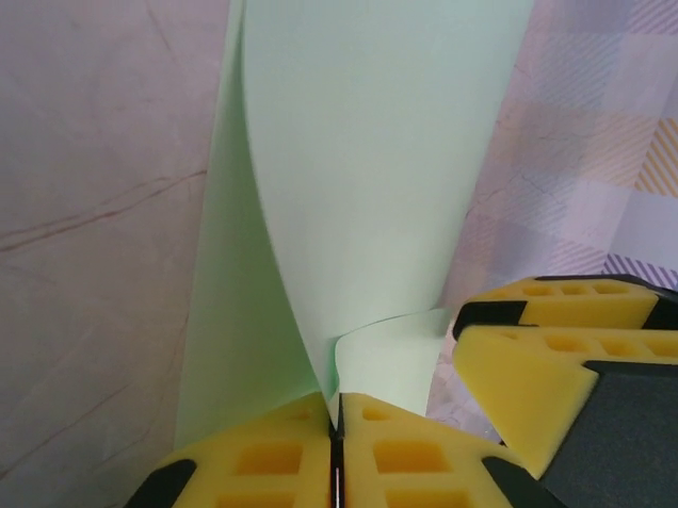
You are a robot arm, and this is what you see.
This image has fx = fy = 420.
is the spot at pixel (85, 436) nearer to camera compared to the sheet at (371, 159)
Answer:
Yes
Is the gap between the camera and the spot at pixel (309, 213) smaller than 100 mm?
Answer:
Yes
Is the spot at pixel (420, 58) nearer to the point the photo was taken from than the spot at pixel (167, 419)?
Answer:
No
